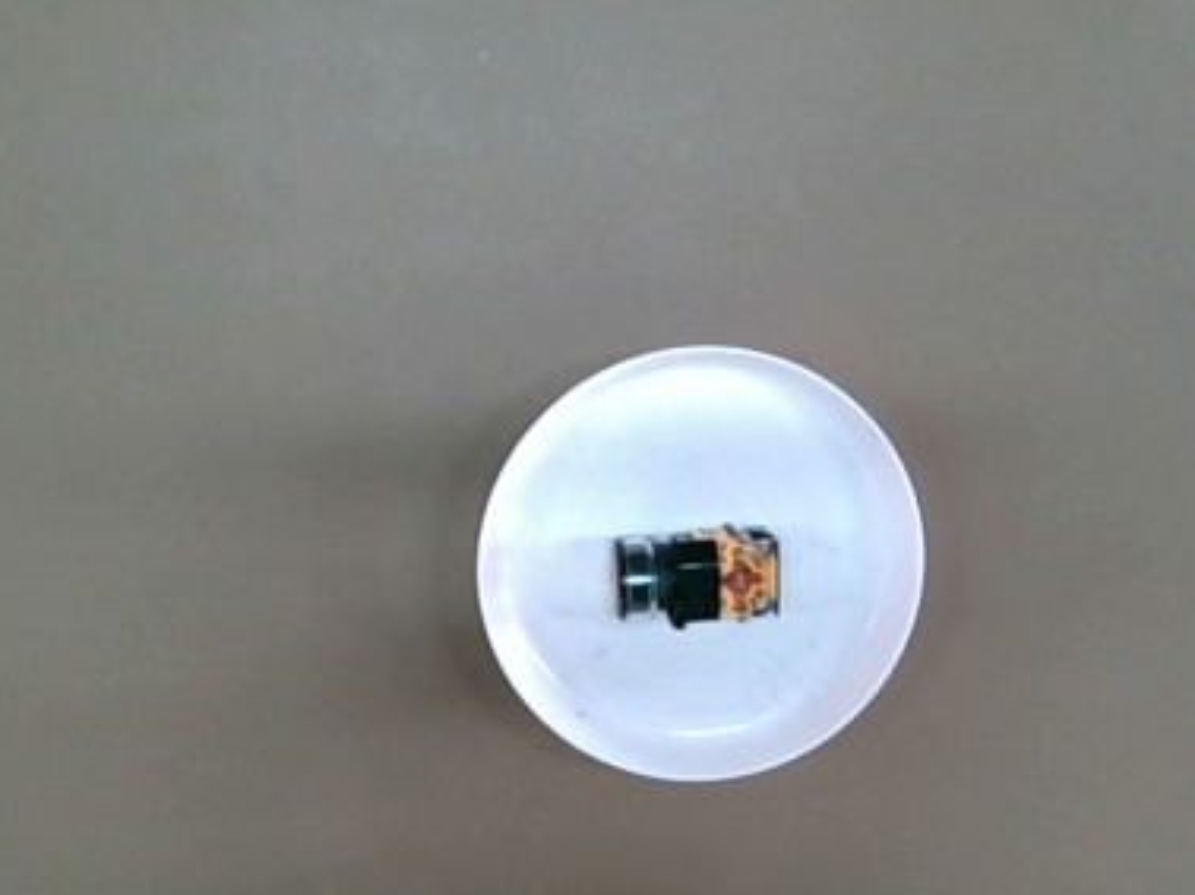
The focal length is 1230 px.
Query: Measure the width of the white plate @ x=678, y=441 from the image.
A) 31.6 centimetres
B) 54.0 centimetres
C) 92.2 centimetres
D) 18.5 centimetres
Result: D
